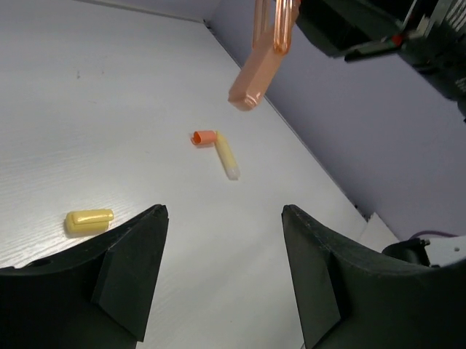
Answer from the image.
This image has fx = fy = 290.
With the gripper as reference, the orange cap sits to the left.
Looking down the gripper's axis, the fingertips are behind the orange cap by 276 millimeters.
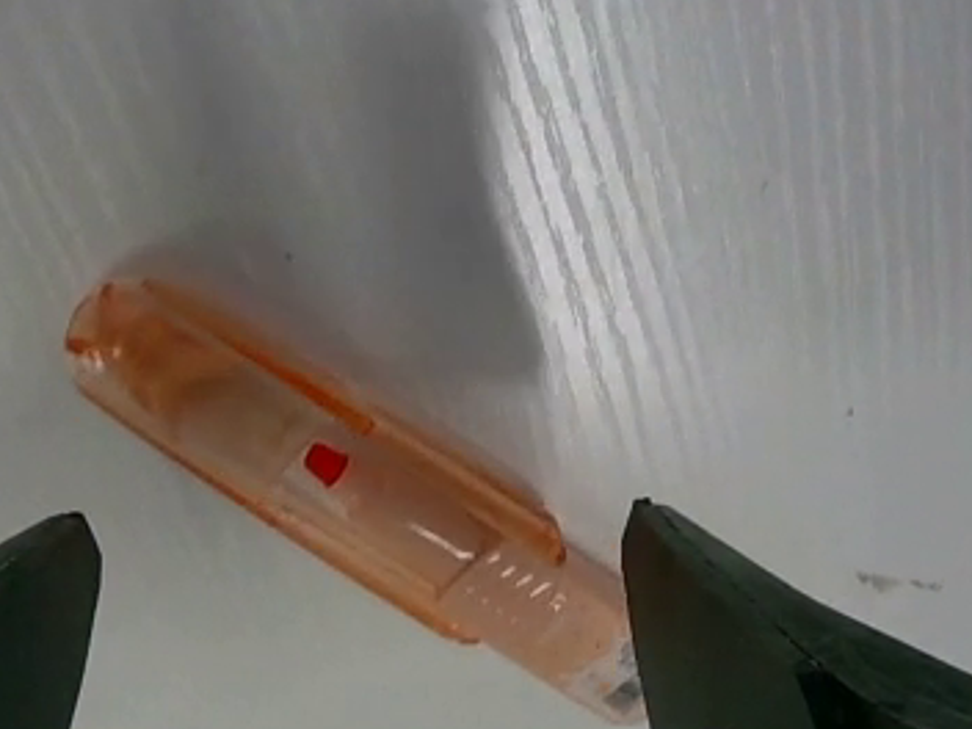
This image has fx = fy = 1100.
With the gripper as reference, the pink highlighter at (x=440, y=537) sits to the right.
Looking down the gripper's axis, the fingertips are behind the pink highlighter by 11 millimeters.
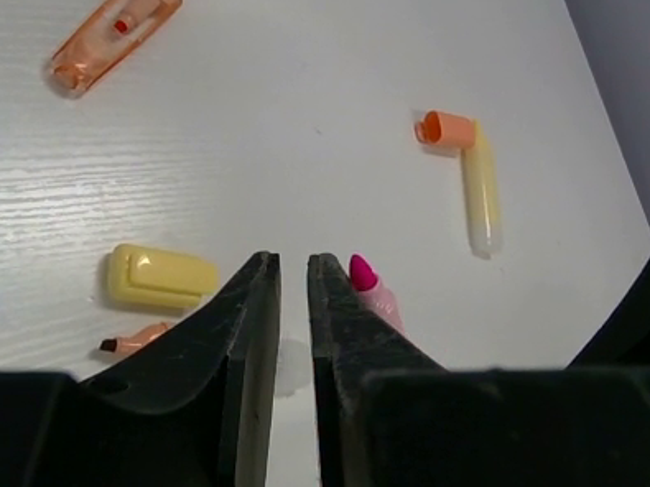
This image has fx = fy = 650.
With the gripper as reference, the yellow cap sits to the left.
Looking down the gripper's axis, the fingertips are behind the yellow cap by 58 millimeters.
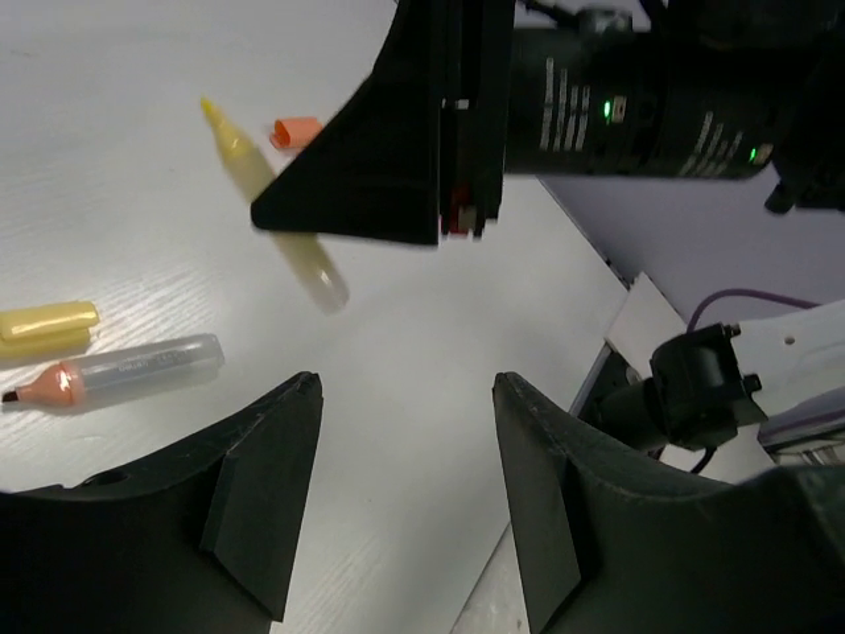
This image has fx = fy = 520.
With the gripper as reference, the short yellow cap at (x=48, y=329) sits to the left.
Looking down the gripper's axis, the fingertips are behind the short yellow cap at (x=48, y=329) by 73 millimeters.
